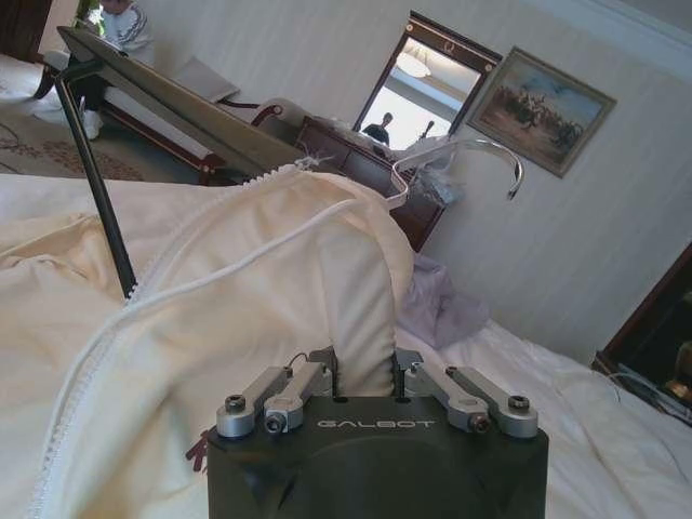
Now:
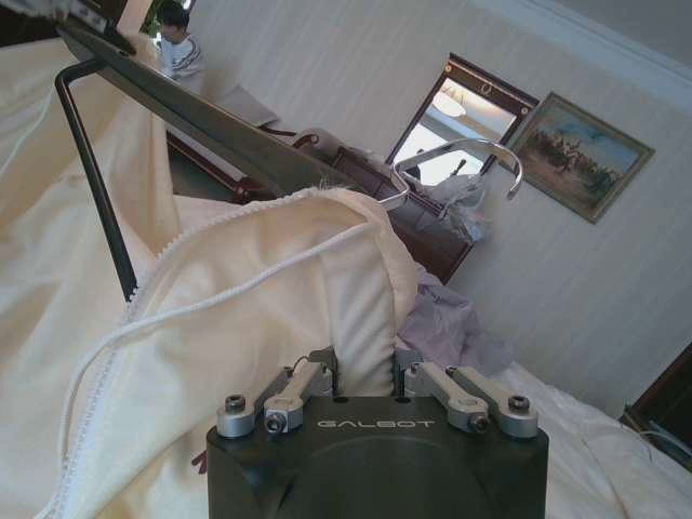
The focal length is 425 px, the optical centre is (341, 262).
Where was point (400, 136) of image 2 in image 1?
[366, 101]
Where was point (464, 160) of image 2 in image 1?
[432, 122]
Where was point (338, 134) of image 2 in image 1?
[303, 104]
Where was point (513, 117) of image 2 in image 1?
[477, 75]
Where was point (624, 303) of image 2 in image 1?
[593, 253]
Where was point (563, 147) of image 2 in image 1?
[529, 103]
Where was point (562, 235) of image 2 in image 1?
[531, 191]
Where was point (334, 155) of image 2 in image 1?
[300, 125]
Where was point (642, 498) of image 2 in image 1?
[612, 439]
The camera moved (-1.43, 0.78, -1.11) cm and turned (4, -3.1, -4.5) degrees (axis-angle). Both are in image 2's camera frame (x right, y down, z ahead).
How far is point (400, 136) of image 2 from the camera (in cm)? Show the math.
Same point in image 1: (366, 101)
Lens distortion: small
Without the rotation = (366, 101) rotated by (-4, 3.1, 4.5) degrees = (400, 137)
Shift in y = 137 - 136 = 1 px, too small to triangulate
Estimated depth ≈ 336.5 cm
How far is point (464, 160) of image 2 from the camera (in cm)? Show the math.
Same point in image 1: (432, 122)
Lens distortion: small
Without the rotation = (432, 122) rotated by (-4, 3.1, 4.5) degrees = (464, 161)
Shift in y = 161 - 160 = 1 px, too small to triangulate
Estimated depth ≈ 318.7 cm
